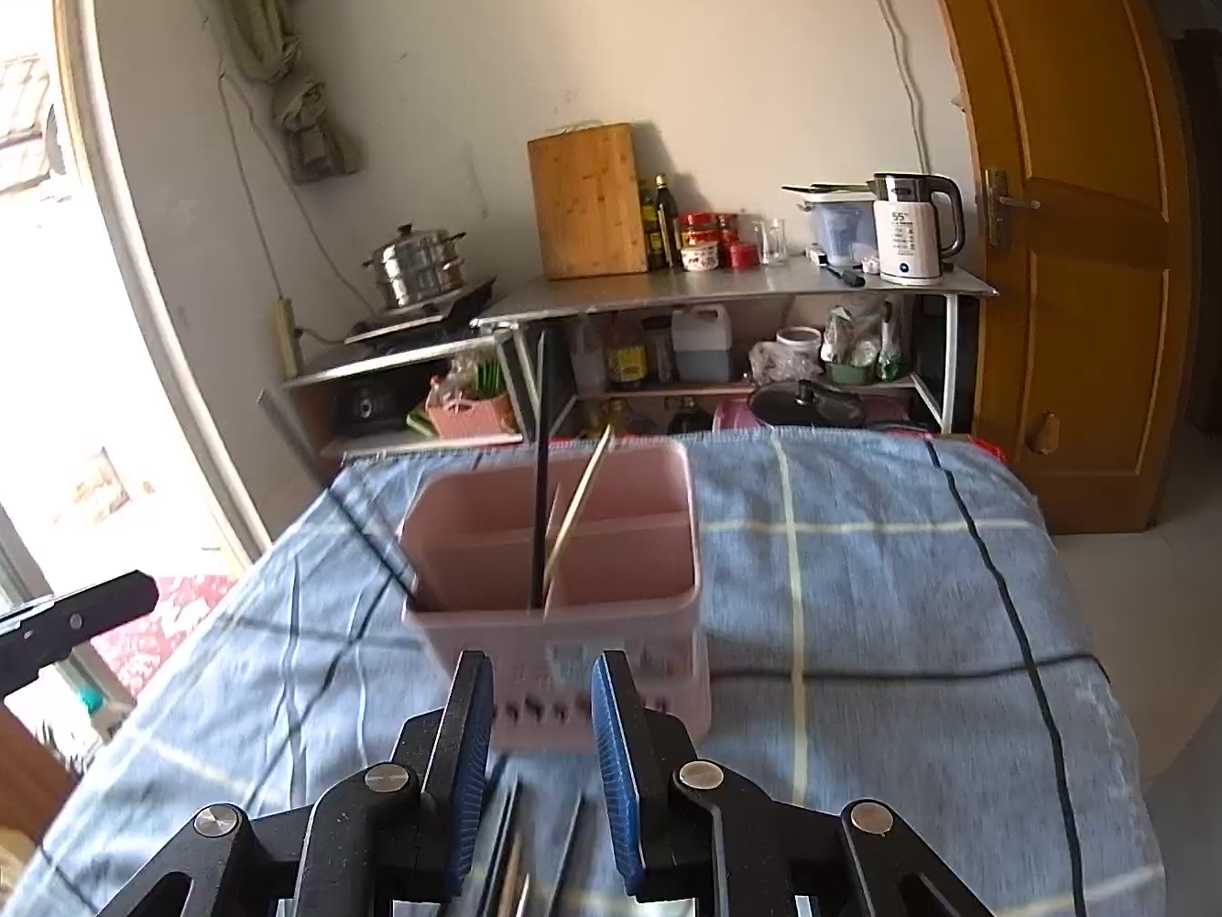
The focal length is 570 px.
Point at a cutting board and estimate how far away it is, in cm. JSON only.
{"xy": [584, 175], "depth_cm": 133.9}
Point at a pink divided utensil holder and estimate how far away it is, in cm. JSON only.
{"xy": [625, 589], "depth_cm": 29.1}
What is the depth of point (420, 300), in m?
1.400
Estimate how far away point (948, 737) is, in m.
0.234
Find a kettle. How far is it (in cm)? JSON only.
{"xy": [910, 249], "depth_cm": 85.3}
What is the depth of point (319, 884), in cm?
5.4
